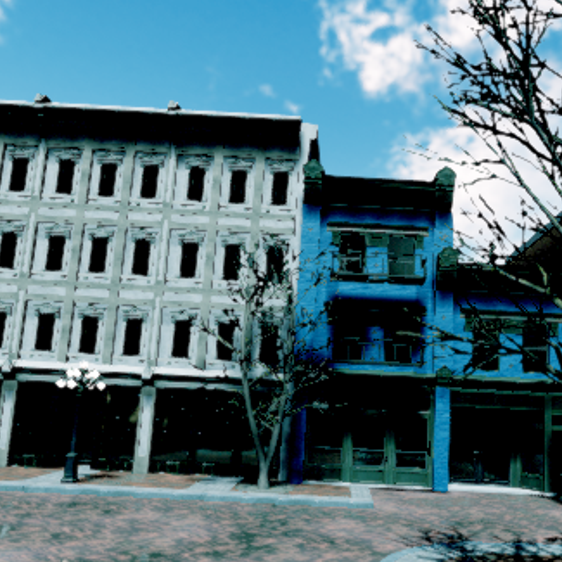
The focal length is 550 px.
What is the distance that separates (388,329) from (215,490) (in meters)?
8.10

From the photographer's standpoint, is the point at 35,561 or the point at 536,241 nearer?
the point at 35,561

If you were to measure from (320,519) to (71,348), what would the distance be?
1200 centimetres

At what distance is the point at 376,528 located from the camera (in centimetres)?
1280

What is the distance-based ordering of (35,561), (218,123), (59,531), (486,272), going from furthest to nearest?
(218,123), (486,272), (59,531), (35,561)

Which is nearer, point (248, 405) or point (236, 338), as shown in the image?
point (248, 405)

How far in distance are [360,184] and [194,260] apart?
6.84 m

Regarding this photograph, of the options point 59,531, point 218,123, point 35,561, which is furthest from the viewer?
point 218,123

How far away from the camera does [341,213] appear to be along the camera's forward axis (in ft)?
68.4

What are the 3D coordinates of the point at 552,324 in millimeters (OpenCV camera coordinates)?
(9893, 1577, 19005)

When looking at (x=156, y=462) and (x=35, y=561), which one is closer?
(x=35, y=561)

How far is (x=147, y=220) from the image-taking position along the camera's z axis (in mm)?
21895

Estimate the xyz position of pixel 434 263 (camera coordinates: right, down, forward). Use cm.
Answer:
(570, -61, 1984)

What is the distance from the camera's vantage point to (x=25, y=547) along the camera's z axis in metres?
10.6

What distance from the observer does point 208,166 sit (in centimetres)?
2220

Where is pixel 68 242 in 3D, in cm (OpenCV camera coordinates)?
(-785, -134, 2210)

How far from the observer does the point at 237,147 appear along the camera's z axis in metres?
22.2

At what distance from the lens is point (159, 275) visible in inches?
839

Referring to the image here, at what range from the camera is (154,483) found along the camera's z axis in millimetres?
17842

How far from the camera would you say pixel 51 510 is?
13889mm

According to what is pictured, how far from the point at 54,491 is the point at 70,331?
6.57 m

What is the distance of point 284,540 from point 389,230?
40.0ft

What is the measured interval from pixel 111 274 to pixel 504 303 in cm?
1465
